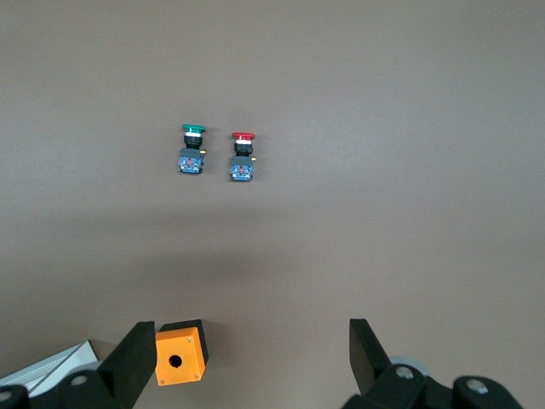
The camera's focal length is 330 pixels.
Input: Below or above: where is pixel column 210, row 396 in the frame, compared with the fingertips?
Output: below
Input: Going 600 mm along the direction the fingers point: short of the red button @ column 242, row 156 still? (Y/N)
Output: N
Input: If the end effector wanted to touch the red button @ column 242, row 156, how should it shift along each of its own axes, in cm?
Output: left 4 / up 10 / forward 39
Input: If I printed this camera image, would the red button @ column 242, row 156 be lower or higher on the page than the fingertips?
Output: higher
